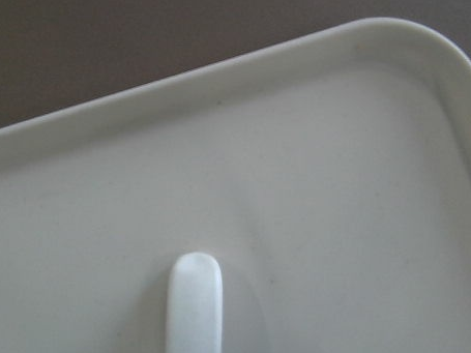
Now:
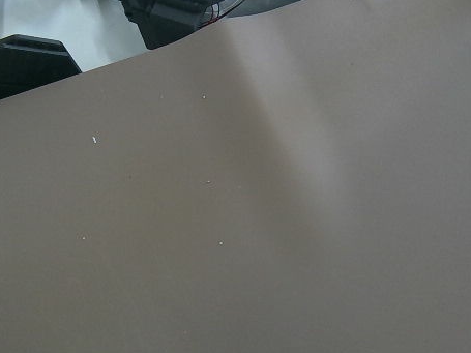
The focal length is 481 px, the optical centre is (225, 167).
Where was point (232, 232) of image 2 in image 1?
out of view
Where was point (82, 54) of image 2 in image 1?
out of view
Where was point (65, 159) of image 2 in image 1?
out of view
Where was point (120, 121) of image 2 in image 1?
out of view
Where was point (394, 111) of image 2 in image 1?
out of view
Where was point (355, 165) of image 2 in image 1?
out of view
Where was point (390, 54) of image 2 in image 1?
out of view
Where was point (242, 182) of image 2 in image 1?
out of view
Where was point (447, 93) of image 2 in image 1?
out of view
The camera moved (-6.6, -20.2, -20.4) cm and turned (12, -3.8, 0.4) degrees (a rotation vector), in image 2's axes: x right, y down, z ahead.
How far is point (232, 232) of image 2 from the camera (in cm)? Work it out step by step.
Same point in image 1: out of view, so can't triangulate
Estimated depth ≈ 43.1 cm
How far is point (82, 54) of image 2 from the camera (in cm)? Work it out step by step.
Same point in image 1: out of view, so can't triangulate
Estimated depth ≈ 62.3 cm
